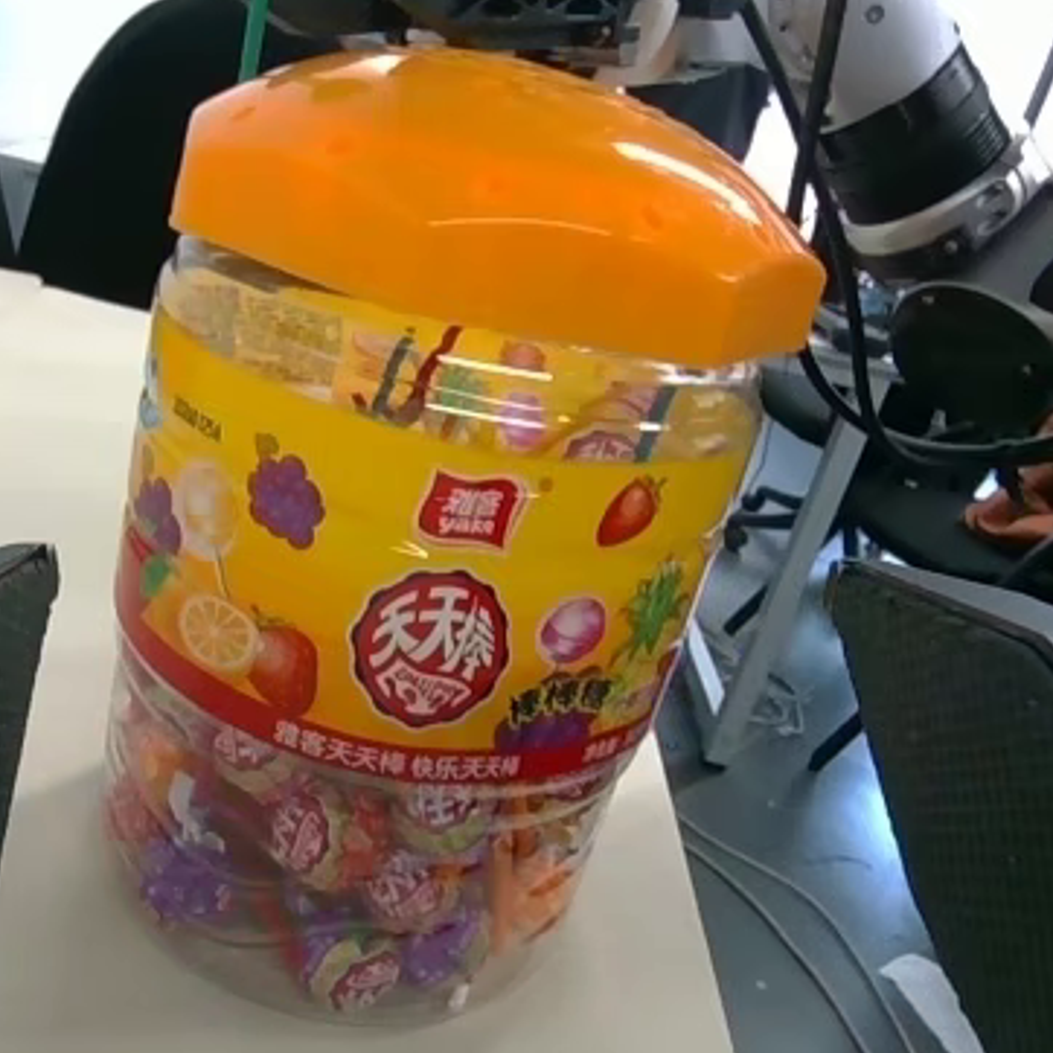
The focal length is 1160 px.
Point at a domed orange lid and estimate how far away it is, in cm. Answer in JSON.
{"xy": [493, 193], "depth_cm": 18.4}
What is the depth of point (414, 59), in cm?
20.9
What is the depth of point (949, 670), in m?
0.083
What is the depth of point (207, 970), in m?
0.269
